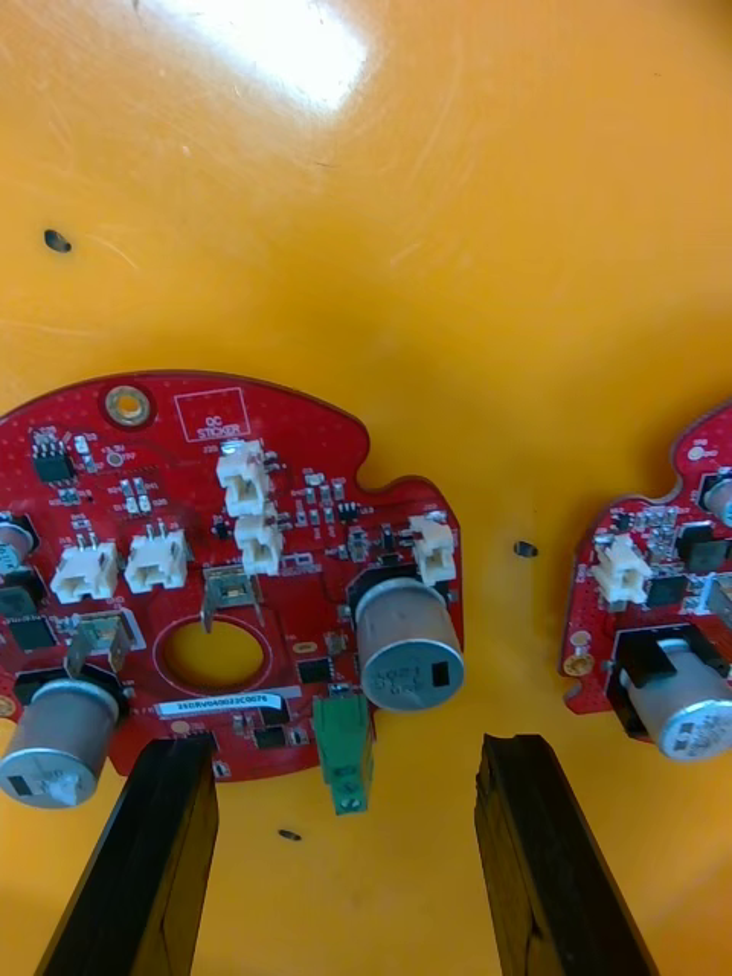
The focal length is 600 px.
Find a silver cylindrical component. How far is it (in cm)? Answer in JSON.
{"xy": [407, 645], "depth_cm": 9.0}
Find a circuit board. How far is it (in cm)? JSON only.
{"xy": [118, 476], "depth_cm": 9.0}
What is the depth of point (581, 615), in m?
0.107
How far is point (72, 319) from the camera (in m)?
0.094
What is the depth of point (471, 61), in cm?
8.5
